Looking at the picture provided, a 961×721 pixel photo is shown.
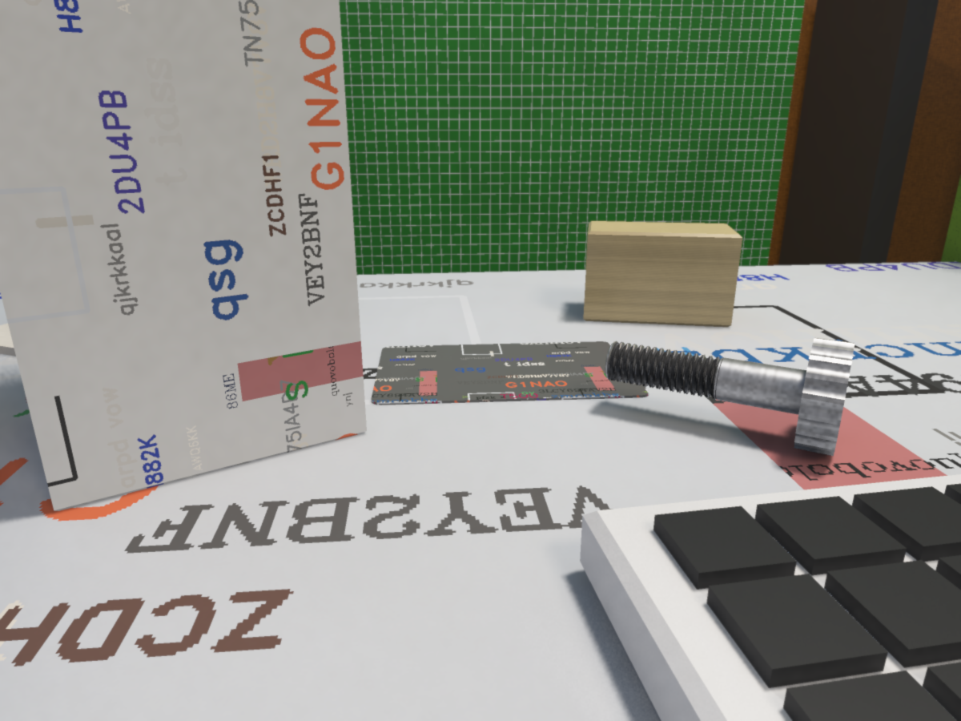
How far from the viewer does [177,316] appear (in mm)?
149

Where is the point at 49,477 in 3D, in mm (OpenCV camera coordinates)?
(-92, 25, 144)

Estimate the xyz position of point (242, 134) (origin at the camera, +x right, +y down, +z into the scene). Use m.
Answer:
(-0.052, -0.049, 0.146)

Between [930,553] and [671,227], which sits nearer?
[930,553]

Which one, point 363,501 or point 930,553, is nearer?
point 930,553

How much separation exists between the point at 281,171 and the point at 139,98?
0.031 m

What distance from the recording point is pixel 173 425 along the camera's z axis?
15.6cm

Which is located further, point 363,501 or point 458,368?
point 458,368

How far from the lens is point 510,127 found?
599mm

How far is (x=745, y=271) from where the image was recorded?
0.382 m

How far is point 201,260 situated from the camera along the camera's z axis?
14.9cm

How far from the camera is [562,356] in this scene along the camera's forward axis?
0.241 meters

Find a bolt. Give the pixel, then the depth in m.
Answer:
(750,384), 0.174 m

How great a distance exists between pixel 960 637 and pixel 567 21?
585 millimetres

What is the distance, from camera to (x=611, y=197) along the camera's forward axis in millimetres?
628

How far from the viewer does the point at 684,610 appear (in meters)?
0.097

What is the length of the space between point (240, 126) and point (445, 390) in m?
0.098

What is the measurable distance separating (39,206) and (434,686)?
11.4cm
